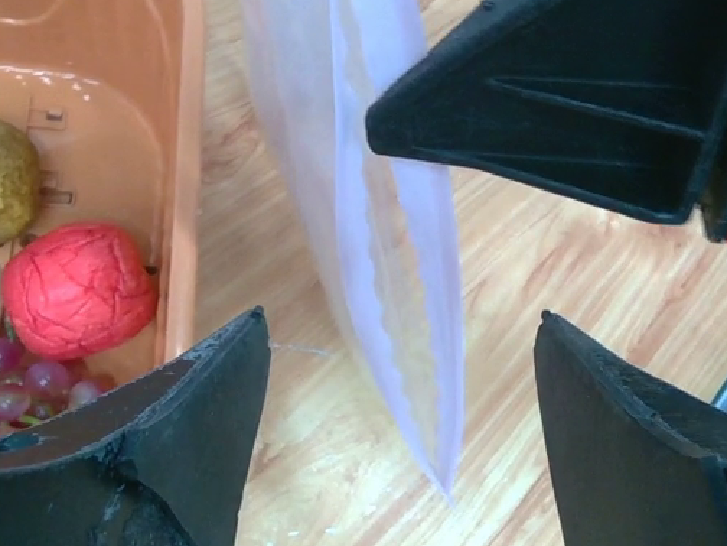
the surface at column 65, row 107 distance to camera: 37.2 cm
measured depth of the surface at column 238, row 33: 44.0 cm
the surface at column 411, row 538 → the surface at column 690, row 406 length: 32.2 cm
